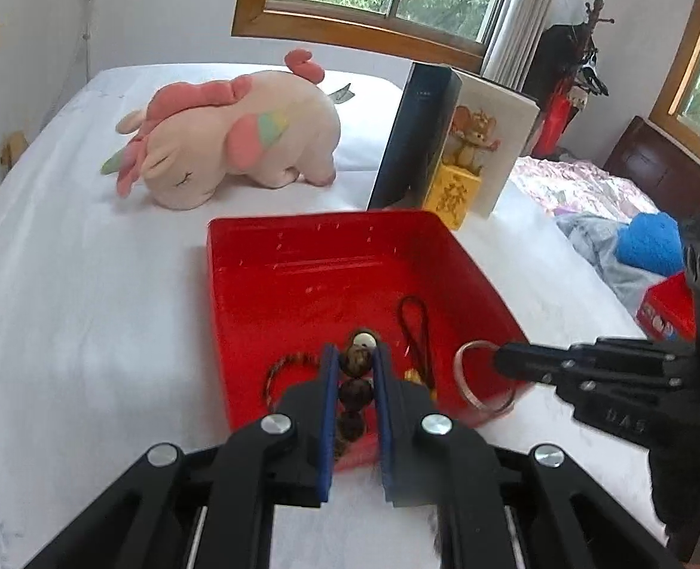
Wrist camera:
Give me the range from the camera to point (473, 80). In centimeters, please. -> about 43.1 cm
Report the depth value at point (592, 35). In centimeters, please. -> about 167.8 cm
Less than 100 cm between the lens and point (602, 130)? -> no
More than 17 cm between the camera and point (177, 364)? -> yes
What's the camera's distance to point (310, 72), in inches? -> about 17.0 in
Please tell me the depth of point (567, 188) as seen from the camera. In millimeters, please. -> about 1726 mm
